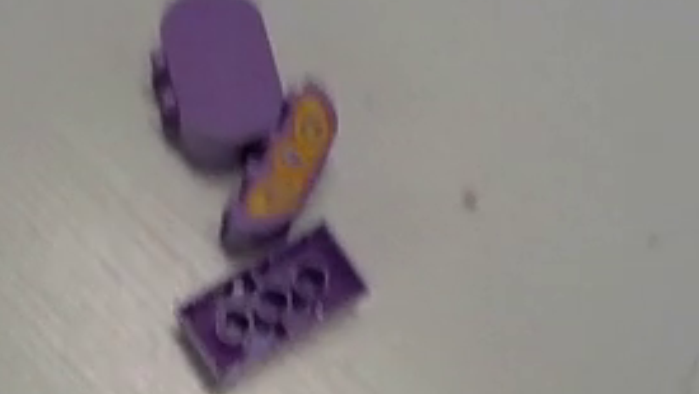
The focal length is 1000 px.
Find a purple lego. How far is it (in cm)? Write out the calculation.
Pixel: (285, 293)
Endpoints: (193, 351), (347, 256)
Apparent size = √((347 - 193)² + (351 - 256)²) = 181 px
True size ≈ 6.7 cm
Distance from the camera = focal length · true size / apparent size = 1000 · 6.7 / 181 = 37.0 cm
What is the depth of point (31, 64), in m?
0.40
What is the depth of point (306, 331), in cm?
36.8
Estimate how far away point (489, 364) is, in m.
0.38
